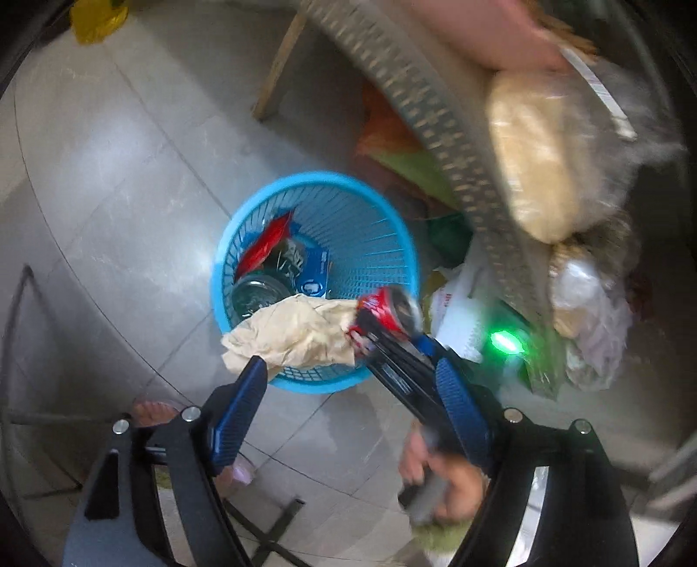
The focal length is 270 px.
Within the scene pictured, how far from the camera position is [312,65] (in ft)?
1.49

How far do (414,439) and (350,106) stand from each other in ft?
2.08

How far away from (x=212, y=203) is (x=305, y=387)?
0.36 m

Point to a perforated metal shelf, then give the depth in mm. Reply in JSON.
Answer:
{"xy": [418, 109], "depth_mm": 182}

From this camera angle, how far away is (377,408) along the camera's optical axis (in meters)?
0.62

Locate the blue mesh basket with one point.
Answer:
(374,217)

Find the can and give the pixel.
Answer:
(388,309)

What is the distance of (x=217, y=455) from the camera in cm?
6.2

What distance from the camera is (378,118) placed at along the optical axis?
0.41m

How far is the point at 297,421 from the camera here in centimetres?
52.7

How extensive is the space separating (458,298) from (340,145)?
0.40m

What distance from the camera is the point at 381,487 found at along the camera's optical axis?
25.97 inches

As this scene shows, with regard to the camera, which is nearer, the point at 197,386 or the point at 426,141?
the point at 426,141

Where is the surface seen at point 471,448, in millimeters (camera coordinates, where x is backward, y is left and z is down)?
(-72, -41, 52)

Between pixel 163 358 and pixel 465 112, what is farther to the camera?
pixel 163 358

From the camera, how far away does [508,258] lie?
236mm

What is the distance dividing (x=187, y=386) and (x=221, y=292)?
302 millimetres

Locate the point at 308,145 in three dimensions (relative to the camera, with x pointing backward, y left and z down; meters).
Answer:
(-0.484, 0.083, -0.300)

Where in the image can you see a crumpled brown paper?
(296, 331)

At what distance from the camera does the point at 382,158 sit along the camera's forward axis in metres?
0.42
